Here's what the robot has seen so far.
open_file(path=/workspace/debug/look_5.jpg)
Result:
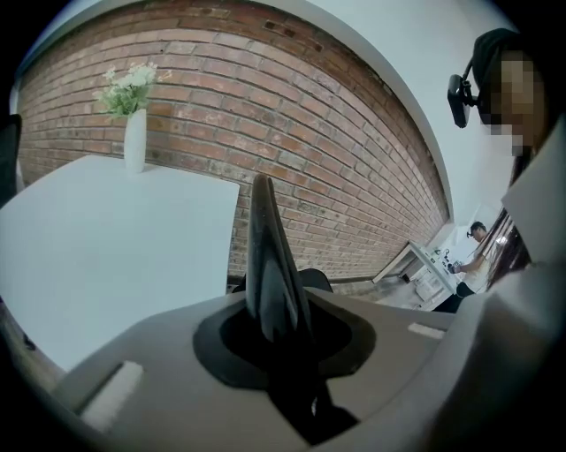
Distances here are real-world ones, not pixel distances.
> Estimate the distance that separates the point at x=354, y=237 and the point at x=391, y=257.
I get 38.5 inches.
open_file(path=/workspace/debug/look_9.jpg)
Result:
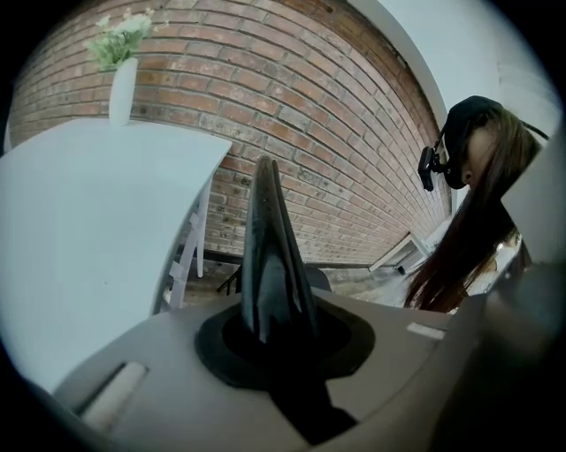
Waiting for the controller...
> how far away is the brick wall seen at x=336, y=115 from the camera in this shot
The brick wall seen at x=336, y=115 sits about 15.9 inches away.
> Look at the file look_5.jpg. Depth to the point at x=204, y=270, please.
7.4 inches or so.
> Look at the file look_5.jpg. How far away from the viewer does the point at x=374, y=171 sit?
Depth: 24.1 inches.
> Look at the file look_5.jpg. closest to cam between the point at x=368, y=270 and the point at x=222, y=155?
Should be the point at x=222, y=155.
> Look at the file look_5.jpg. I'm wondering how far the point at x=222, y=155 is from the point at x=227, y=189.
I get 5.3 inches.
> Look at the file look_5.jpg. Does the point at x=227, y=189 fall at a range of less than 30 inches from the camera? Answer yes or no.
yes
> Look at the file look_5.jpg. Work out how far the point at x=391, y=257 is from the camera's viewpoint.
Roughly 53.4 inches from the viewpoint.
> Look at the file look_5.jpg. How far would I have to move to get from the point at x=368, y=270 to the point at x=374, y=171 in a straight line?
Close to 49.3 inches.
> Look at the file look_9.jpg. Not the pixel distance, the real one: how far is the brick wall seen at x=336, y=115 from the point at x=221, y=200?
Somewhere around 23.1 inches.
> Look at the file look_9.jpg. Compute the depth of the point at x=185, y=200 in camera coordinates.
Approximately 5.4 inches.
